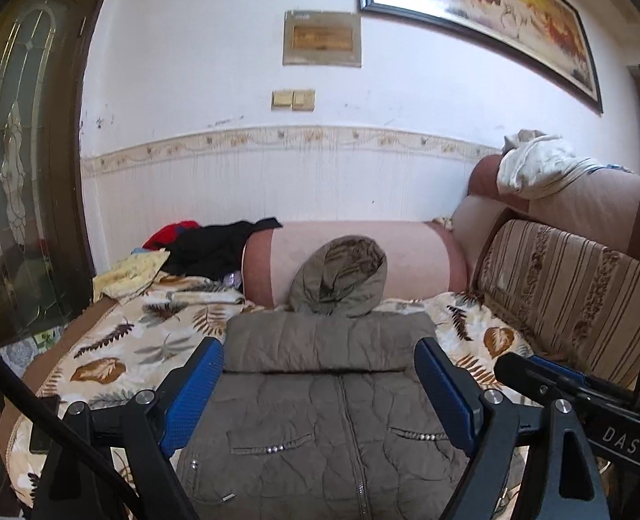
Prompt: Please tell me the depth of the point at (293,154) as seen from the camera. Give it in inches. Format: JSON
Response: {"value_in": 40.2}

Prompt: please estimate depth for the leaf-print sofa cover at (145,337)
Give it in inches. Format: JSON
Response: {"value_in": 24.3}

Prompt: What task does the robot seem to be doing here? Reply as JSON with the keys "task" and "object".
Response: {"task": "folding clothing", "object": "jacket"}

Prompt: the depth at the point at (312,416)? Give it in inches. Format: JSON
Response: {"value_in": 16.2}

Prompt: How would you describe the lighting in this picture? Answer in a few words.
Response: Bright and fairly even

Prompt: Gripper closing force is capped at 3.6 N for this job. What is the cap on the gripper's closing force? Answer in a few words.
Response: 3.6 N

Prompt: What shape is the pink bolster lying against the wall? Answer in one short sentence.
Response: It is shaped like a cylinder lying on its side.

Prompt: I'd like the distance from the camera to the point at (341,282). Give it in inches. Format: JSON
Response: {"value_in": 32.6}

